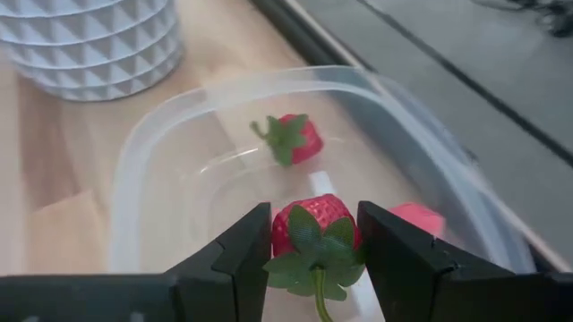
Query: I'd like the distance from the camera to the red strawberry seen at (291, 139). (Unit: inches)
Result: Its depth is about 6.7 inches.
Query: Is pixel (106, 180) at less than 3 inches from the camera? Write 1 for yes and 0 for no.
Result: 0
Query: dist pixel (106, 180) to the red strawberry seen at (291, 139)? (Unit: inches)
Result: Somewhere around 4.9 inches.
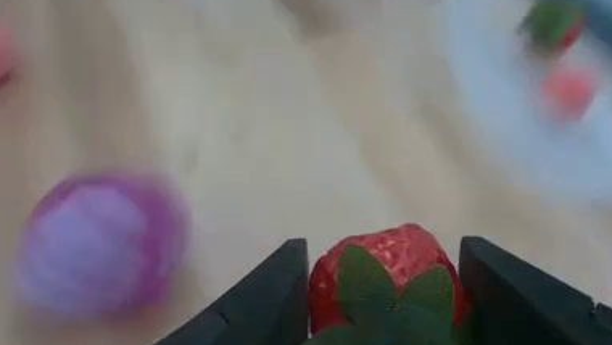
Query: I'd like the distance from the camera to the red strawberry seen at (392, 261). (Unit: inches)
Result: Its depth is about 3.8 inches.
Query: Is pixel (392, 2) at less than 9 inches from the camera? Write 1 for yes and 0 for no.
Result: 0
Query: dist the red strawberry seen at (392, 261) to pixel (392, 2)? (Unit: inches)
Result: Somewhere around 11.5 inches.
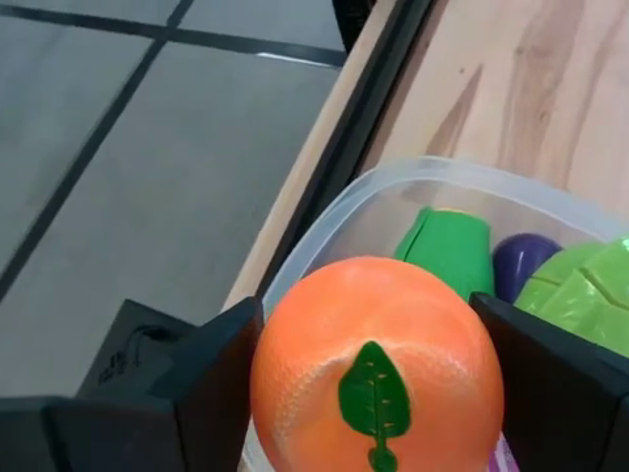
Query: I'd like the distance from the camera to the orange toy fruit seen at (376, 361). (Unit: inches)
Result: Its depth is about 2.9 inches.
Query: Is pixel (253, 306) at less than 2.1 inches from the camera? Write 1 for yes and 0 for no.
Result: 0
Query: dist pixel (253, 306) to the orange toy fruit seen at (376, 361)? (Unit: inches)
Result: Somewhere around 1.5 inches.
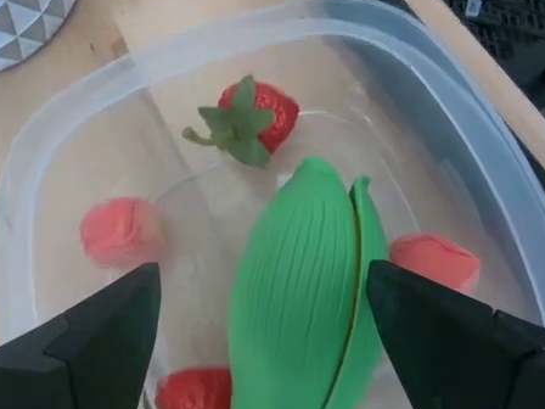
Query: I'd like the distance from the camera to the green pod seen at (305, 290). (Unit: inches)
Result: Its depth is about 4.4 inches.
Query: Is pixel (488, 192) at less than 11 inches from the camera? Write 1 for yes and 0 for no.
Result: 1
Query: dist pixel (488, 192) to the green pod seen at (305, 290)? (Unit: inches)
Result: Somewhere around 2.7 inches.
